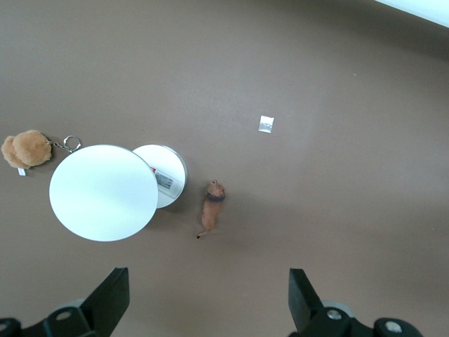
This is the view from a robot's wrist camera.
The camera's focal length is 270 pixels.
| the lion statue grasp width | 3.5 cm |
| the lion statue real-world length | 10.4 cm |
